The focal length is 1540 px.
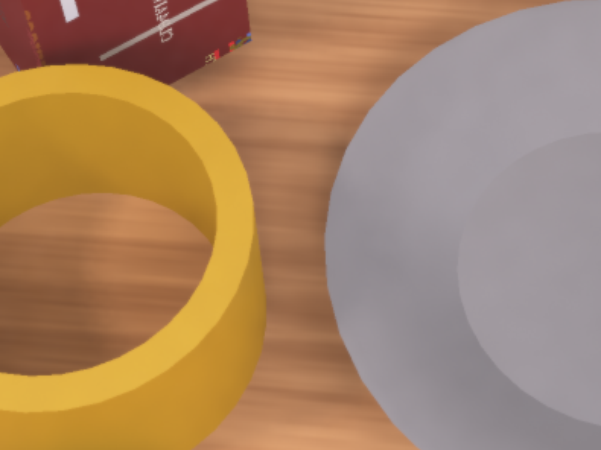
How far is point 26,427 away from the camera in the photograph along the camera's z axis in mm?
347

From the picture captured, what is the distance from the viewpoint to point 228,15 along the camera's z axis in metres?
0.429

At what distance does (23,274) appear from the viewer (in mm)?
411

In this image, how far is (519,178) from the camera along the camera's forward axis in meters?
0.414

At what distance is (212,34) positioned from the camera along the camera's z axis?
431 millimetres

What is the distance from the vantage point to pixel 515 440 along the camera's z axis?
1.210 ft

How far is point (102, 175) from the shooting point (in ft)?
1.359
